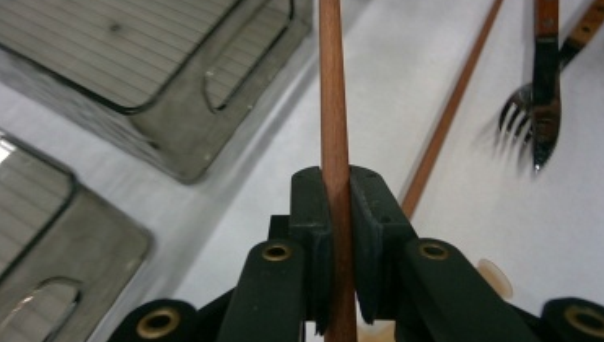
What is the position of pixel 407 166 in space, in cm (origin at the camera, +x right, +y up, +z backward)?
(6.3, 0.2, -21.0)

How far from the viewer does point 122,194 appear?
207mm

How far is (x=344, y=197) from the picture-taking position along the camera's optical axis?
0.097 meters

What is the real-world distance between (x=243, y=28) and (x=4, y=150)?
0.173 metres

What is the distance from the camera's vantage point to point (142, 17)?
0.877ft

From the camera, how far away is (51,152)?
221mm

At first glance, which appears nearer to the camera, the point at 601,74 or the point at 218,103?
the point at 218,103

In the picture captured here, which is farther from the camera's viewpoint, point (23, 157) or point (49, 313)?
point (23, 157)

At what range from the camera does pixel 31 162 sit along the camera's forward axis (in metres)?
0.215

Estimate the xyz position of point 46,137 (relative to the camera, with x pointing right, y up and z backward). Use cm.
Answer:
(-16.3, 2.1, -22.5)

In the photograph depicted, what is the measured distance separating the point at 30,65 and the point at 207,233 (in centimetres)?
11.3

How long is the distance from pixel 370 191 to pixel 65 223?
10.8 centimetres

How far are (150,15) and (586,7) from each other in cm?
33.0

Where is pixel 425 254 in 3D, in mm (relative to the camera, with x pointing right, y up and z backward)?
(24, -16, -68)

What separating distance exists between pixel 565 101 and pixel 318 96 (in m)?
0.161

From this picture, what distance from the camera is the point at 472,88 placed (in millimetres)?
233

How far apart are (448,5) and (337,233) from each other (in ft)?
0.815

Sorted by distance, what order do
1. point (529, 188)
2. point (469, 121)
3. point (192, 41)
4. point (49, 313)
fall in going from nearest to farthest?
point (49, 313), point (529, 188), point (469, 121), point (192, 41)

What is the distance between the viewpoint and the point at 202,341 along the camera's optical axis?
5.9 centimetres

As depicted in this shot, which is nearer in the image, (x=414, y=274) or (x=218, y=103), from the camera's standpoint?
(x=414, y=274)

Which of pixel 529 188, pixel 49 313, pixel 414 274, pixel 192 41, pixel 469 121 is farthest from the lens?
pixel 192 41

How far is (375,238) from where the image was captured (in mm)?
75

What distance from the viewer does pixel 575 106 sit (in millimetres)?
225
